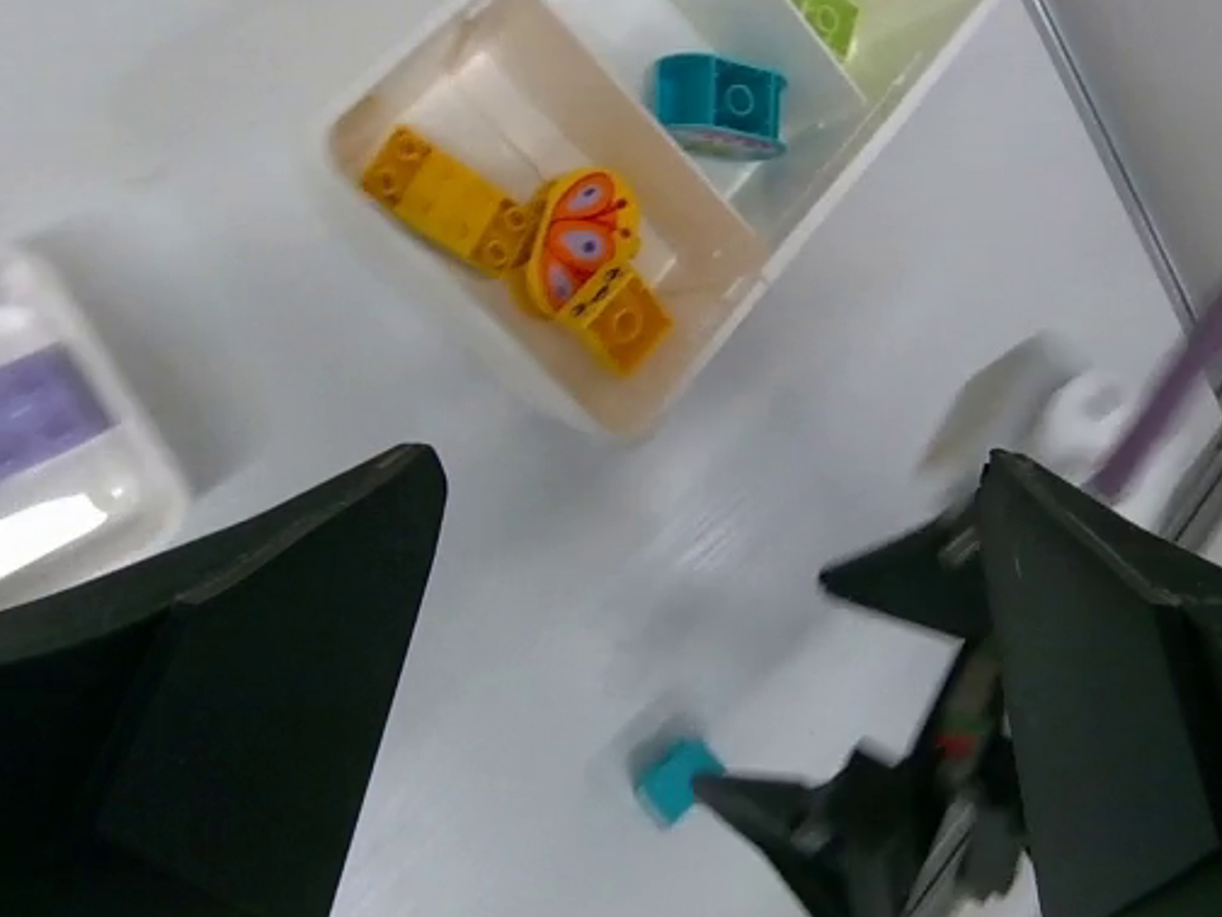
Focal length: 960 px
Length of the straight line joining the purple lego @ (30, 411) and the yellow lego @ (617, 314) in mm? 191 millimetres
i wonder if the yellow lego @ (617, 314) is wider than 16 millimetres yes
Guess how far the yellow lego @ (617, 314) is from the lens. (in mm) 362 millimetres
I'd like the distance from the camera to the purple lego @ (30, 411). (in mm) 292 millimetres
